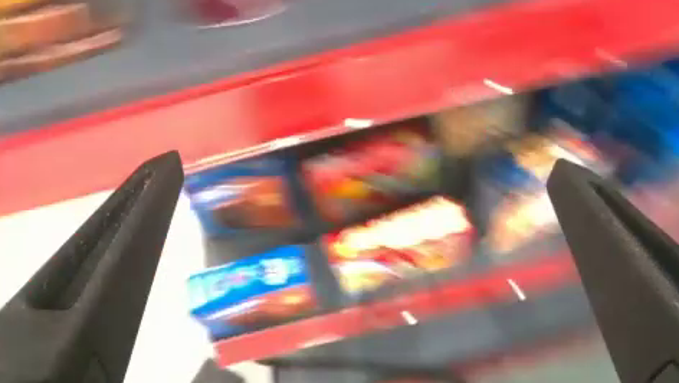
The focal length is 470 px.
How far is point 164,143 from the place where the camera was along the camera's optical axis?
227 mm

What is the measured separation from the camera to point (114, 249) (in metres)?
0.089

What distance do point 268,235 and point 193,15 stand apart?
396 mm

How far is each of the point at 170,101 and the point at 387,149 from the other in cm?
36.3

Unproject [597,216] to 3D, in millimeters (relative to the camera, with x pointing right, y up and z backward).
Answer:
(57, -6, -104)

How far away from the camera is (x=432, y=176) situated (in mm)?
590

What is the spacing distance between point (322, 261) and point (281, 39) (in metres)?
0.384

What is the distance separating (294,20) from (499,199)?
32.2 cm

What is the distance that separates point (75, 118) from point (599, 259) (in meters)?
0.221

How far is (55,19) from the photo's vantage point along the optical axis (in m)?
0.212

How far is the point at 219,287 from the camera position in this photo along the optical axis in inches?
19.27

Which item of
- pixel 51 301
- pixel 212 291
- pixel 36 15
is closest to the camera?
pixel 51 301

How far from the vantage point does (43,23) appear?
21.2 cm

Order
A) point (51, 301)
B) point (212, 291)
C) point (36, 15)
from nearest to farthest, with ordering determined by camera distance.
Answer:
point (51, 301)
point (36, 15)
point (212, 291)

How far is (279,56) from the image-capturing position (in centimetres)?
22.2

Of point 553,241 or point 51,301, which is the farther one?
point 553,241

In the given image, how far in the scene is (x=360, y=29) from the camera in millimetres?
221

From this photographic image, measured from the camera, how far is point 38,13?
20.7 centimetres

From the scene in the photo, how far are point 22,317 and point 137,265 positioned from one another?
2.6cm

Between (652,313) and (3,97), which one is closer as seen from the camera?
(652,313)

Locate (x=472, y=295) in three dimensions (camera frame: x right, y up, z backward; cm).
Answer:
(16.2, -12.7, -57.5)

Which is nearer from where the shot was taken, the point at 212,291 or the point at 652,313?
the point at 652,313

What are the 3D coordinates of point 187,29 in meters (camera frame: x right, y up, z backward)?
(-0.076, 0.082, -0.235)
